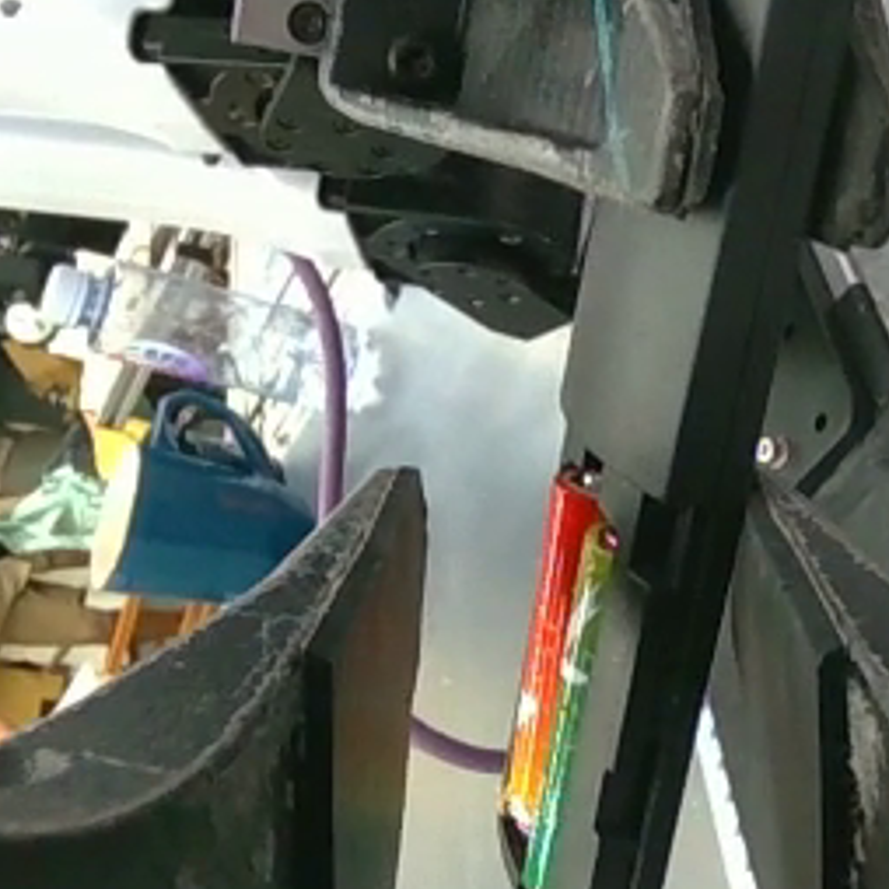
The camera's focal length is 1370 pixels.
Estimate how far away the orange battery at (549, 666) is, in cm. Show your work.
Real size ≈ 4.2 cm
Endpoints: (524, 827), (580, 475)
Size in pixels = √((580 - 524)² + (827 - 475)²) = 356 px
Distance = focal length × real size / size in pixels = 1370 × 4.2 / 356 = 16.2 cm
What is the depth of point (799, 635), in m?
0.098
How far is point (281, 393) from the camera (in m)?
0.803
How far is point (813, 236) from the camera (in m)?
0.131
